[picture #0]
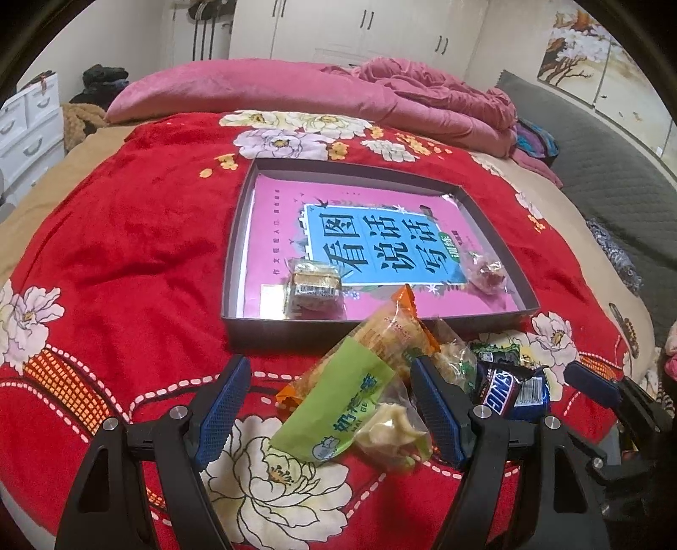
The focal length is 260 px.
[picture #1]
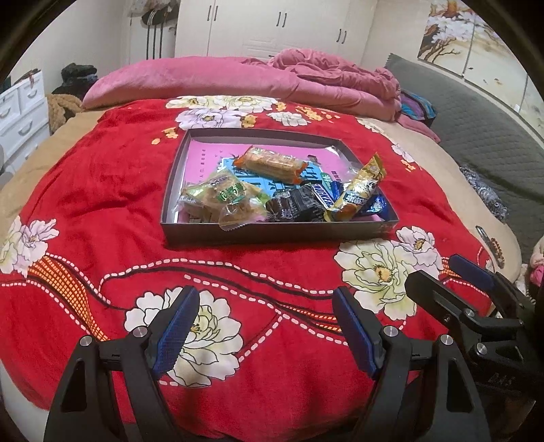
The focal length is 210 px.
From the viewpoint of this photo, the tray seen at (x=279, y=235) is 9 in away.
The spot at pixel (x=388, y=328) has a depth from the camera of 3 in.
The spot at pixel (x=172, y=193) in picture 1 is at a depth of 9 in.
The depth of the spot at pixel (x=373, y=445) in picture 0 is 5 in.
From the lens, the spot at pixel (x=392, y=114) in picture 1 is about 35 in away.
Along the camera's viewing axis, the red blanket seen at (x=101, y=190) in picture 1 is 9 in out.
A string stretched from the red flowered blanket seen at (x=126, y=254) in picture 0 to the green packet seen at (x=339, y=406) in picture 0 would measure 9 in.
